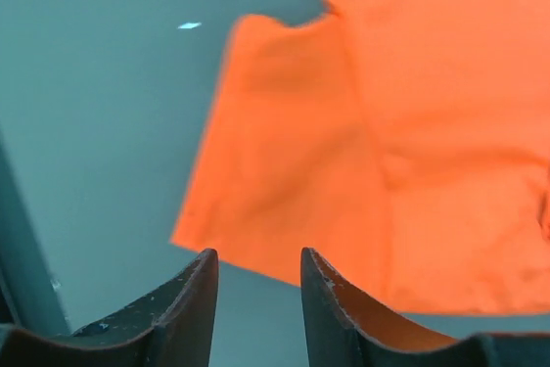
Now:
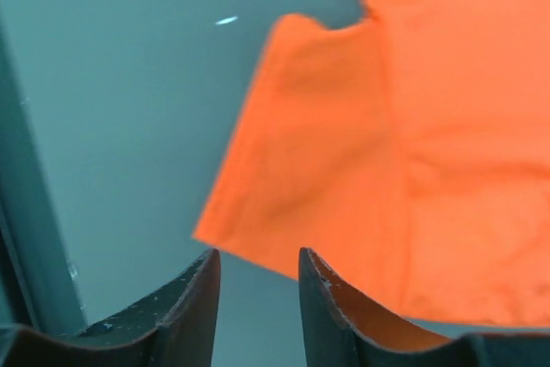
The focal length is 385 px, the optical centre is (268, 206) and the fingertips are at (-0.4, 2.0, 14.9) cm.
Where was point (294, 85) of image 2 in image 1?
[259, 85]
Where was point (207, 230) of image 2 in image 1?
[185, 235]
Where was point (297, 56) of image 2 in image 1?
[260, 56]
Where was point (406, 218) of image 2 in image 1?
[384, 211]
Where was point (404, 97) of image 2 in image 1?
[373, 90]
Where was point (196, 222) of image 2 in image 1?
[173, 227]
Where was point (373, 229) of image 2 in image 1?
[352, 224]
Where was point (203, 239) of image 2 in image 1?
[180, 243]
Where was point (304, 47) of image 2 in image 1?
[266, 46]
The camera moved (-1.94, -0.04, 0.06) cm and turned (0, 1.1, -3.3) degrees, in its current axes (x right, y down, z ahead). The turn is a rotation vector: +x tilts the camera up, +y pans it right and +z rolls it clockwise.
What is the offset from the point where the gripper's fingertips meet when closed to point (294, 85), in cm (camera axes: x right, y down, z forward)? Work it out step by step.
In image 1: (259, 85)
Lens distortion: small
Corrected for the turn = (259, 85) rotated by (0, -1.1, 3.3) degrees = (259, 84)
Parallax in x = 259 − 294 = -35 px
Pixels from centre = 259 − 268 = -9 px
Depth = (focal length × move right − pixels from centre × move ahead) / parallax = (385 × (-1.94) − (-9) × 0.06) / (-35) = (-746.9 − (-0.54)) / (-35) = -746.36 / (-35) = 21.3 cm
Right of the camera = (x − centre x) × depth / focal length = (294 − 268) × 21.3 / 385 = 1.4 cm
Down from the camera = (y − centre y) × depth / focal length = (85 − 206) × 21.3 / 385 = -6.7 cm
Offset = (right, down, depth) − fingertips = (1.4, -6.7, 21.3) − (-0.4, 2.0, 14.9) = (1.8, -8.7, 6.4) cm
Between the fingers? no
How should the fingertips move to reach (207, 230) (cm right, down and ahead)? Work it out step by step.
In image 1: (185, 235)
Lens distortion: small
Corrected for the turn = (185, 235) rotated by (0, -1.1, 3.3) degrees = (176, 230)
Parallax in x = 176 − 207 = -31 px
Pixels from centre = 176 − 268 = -92 px
Depth = (focal length × move right − pixels from centre × move ahead) / parallax = (385 × (-1.94) − (-92) × 0.06) / (-31) = (-746.9 − (-5.52)) / (-31) = -741.38 / (-31) = 23.9 cm
Right of the camera = (x − centre x) × depth / focal length = (207 − 268) × 23.9 / 385 = -3.8 cm
Down from the camera = (y − centre y) × depth / focal length = (230 − 206) × 23.9 / 385 = 1.5 cm
Offset = (right, down, depth) − fingertips = (-3.8, 1.5, 23.9) − (-0.4, 2.0, 14.9) = (-3.4, -0.5, 9.0) cm
Between the fingers? no
